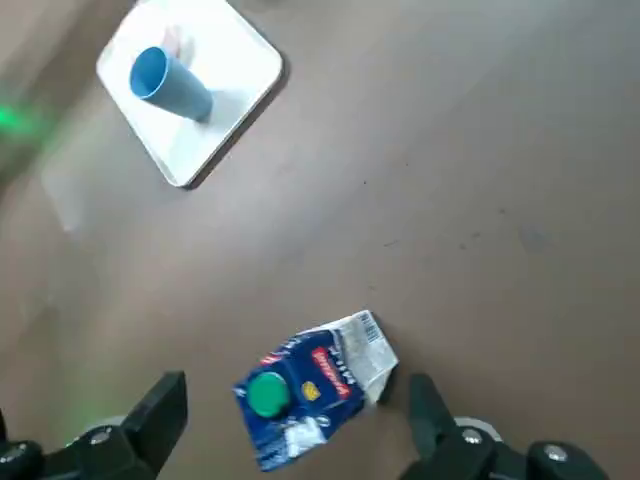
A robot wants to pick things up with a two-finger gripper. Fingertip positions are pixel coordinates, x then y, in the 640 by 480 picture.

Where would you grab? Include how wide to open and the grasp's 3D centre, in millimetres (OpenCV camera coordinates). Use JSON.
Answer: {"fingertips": [[149, 109], [178, 54]], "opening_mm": 90, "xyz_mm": [-229, -232, 560]}

